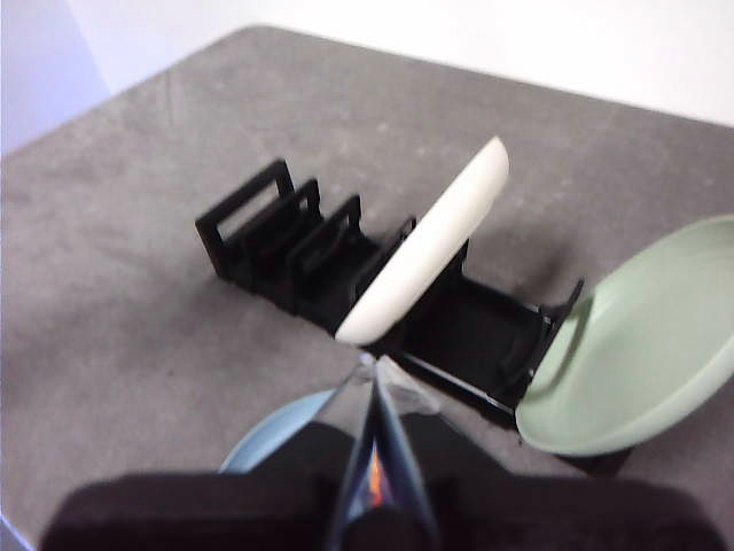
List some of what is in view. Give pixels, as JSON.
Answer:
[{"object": "blue plate", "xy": [266, 441]}]

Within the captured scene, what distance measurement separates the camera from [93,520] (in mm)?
52

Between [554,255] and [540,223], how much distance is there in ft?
0.159

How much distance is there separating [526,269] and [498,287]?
3.9 cm

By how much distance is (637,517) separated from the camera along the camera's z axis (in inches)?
2.10

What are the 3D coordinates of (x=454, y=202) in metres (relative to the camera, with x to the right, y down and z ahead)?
(0.046, -0.042, 0.305)

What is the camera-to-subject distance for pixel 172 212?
607 mm

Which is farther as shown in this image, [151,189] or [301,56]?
[301,56]

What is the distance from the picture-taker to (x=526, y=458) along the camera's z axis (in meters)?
0.386

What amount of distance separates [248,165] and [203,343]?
27.4 centimetres

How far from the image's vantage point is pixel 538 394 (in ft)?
1.302

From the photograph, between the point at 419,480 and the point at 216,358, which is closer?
the point at 419,480

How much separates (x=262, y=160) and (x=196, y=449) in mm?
385

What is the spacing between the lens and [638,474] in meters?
0.372

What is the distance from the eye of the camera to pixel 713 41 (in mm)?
602

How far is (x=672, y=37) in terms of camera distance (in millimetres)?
623

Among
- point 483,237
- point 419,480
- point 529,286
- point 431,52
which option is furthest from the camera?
point 431,52

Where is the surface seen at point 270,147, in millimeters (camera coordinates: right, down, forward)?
(-140, -168, 686)
